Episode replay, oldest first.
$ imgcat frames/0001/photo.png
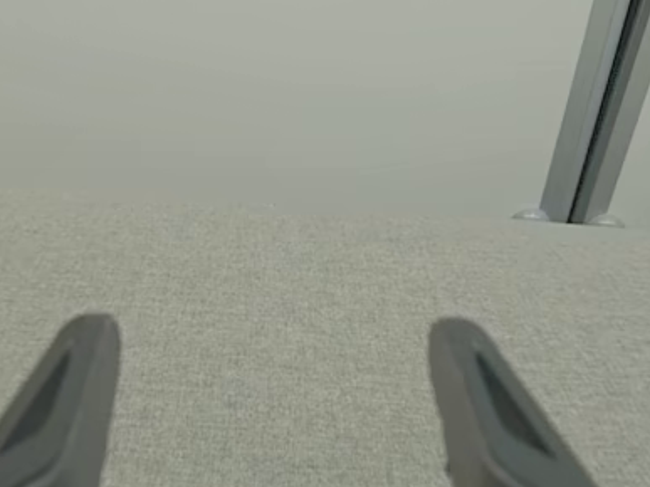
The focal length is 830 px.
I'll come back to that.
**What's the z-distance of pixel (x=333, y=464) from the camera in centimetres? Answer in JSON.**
{"result_cm": 25.6}

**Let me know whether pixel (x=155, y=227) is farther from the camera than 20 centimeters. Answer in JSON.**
{"result": true}

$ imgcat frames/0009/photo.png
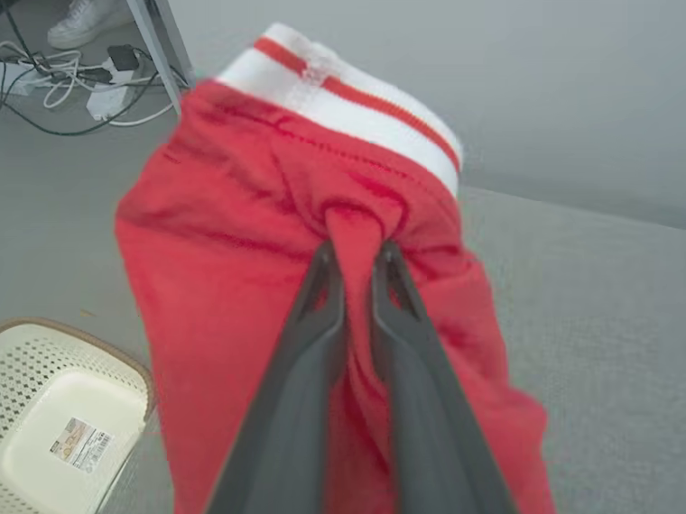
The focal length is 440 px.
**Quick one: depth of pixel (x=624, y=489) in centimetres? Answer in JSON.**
{"result_cm": 26.4}

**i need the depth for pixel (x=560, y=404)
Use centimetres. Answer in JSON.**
{"result_cm": 29.3}

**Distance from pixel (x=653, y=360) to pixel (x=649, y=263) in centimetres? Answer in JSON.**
{"result_cm": 8.2}

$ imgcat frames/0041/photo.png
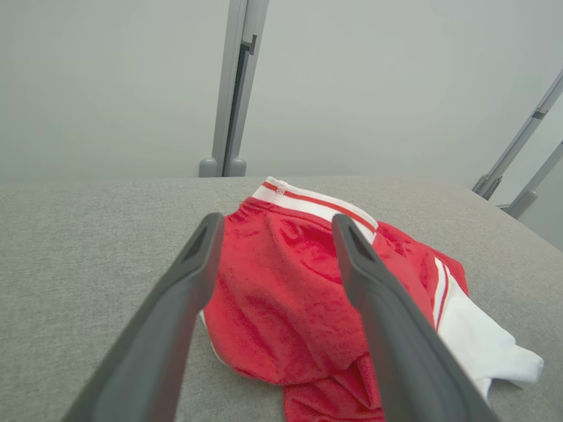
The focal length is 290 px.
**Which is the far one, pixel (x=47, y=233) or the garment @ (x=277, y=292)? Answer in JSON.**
{"result": "pixel (x=47, y=233)"}

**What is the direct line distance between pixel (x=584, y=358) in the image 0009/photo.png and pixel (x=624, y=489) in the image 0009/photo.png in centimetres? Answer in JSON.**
{"result_cm": 8.2}

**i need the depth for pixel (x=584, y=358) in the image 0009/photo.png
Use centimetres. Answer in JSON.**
{"result_cm": 30.5}

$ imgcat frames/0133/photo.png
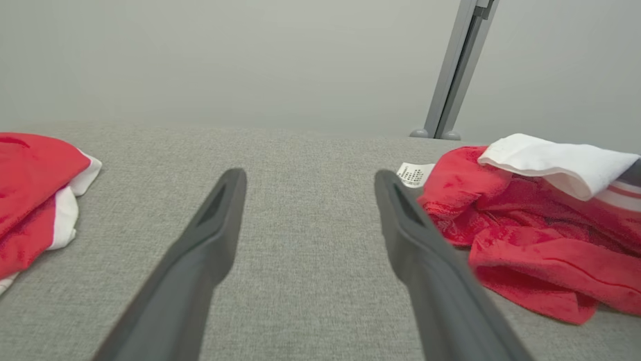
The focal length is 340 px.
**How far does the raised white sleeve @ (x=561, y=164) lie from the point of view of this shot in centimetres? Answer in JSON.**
{"result_cm": 21.7}

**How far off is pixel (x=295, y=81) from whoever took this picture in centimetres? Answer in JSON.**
{"result_cm": 65.4}

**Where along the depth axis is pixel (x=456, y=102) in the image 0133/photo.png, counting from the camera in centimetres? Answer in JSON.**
{"result_cm": 68.5}

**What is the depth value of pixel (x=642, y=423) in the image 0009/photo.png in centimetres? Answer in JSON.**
{"result_cm": 27.9}

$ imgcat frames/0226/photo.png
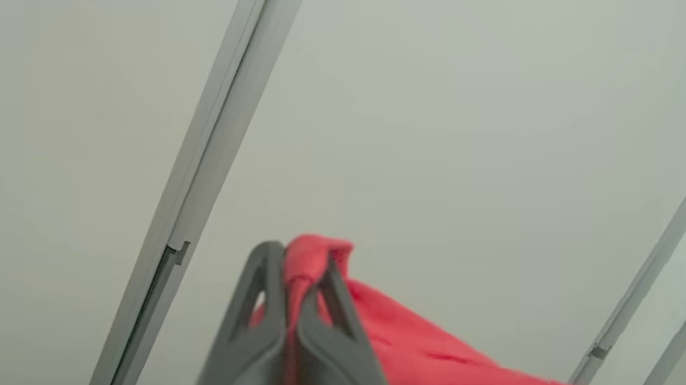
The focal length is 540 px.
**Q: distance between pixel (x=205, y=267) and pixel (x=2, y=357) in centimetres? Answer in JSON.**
{"result_cm": 25.9}

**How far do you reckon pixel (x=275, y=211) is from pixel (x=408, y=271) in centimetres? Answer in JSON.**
{"result_cm": 27.4}

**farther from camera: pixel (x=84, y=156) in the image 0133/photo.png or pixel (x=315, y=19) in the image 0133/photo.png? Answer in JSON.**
{"result": "pixel (x=315, y=19) in the image 0133/photo.png"}

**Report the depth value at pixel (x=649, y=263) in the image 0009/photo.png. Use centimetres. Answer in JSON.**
{"result_cm": 33.6}

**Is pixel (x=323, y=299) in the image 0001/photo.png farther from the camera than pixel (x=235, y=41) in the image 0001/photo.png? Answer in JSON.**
{"result": false}

